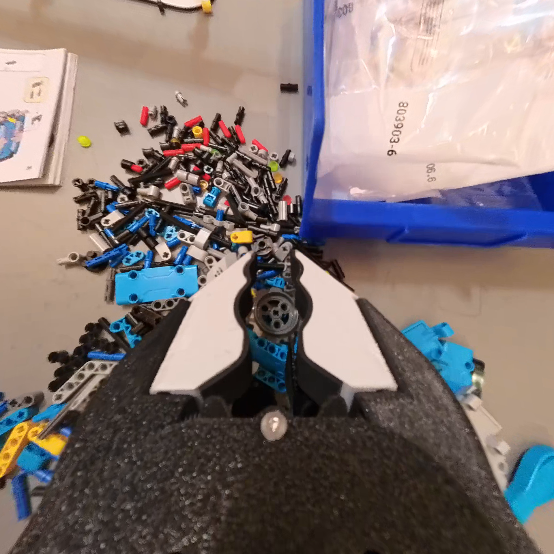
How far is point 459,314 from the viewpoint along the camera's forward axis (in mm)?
183

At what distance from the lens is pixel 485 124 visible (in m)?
0.113

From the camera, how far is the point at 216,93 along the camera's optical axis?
0.679 feet

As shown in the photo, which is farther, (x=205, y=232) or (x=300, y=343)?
(x=205, y=232)

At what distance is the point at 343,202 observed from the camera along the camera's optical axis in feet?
0.457

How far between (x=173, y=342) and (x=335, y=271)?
0.435ft

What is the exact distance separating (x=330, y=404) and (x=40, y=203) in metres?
0.244

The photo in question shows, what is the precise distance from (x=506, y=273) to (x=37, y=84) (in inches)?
16.41

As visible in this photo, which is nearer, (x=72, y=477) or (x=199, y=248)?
(x=72, y=477)

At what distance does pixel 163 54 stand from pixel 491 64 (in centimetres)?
24.9

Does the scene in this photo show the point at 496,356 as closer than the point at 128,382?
No

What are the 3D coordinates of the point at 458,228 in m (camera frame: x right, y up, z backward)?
(0.111, 0.030, -0.142)

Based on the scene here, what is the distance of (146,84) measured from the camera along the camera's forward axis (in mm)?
204

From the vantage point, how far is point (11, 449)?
0.458ft

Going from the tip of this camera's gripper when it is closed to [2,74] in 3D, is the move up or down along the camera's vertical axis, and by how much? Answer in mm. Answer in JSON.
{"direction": "up", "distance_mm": 152}

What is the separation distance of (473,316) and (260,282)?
0.554 feet

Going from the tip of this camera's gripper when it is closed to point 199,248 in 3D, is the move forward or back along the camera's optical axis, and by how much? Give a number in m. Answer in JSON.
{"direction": "forward", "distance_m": 0.020}

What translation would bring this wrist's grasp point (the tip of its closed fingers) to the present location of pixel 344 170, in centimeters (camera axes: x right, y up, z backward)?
(4.6, 5.5, -0.1)

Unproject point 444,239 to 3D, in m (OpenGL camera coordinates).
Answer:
(0.113, 0.025, -0.157)

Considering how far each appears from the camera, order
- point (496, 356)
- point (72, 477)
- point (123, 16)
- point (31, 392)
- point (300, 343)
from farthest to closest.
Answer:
1. point (123, 16)
2. point (496, 356)
3. point (31, 392)
4. point (300, 343)
5. point (72, 477)

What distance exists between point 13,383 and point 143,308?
9.8cm

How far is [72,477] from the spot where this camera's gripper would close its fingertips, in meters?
0.126

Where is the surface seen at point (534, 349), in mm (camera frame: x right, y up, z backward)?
(200, -56, -180)

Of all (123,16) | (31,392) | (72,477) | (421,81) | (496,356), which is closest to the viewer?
(72,477)

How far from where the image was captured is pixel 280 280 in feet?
0.565

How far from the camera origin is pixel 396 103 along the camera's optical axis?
0.427 feet

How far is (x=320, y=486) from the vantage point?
0.141 ft
